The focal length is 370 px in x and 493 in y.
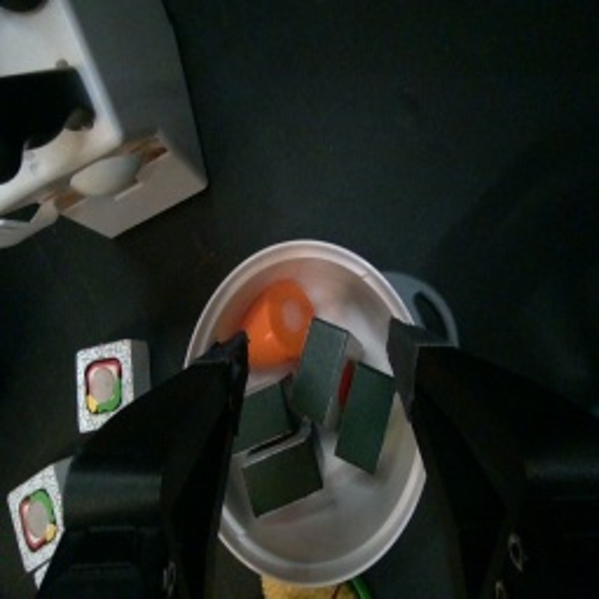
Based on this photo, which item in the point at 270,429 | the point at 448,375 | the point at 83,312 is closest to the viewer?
the point at 448,375

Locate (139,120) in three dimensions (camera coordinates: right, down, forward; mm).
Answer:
(-67, -56, 152)

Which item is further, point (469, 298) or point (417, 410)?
point (469, 298)

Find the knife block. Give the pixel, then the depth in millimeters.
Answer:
(94, 129), 135 millimeters

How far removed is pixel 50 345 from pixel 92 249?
0.054m

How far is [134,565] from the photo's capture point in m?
0.067

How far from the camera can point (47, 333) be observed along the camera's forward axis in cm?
23.6

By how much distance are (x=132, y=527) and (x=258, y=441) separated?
0.106 metres

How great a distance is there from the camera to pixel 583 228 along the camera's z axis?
0.637ft

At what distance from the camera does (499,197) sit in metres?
0.203

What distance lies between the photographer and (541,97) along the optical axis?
204 mm

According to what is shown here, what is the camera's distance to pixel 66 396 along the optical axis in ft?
0.752

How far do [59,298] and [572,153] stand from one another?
0.313 meters

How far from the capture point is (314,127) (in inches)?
8.74

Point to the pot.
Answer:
(375, 520)

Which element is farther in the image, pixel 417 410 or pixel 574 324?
pixel 574 324

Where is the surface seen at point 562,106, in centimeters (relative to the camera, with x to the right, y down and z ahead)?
(14.6, -8.1, 20.2)

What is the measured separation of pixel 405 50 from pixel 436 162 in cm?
5.6

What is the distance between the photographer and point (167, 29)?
0.722 ft
